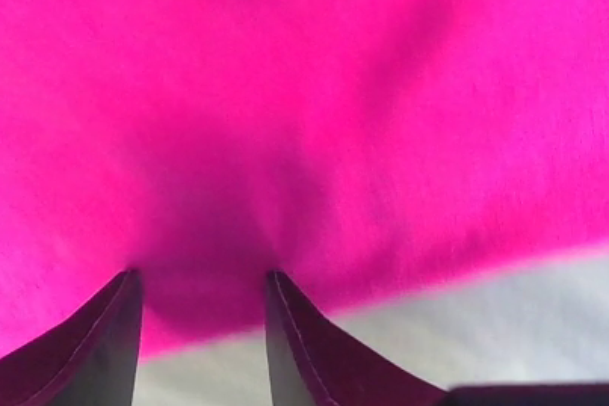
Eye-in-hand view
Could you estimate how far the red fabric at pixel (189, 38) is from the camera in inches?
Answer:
about 4.8 inches
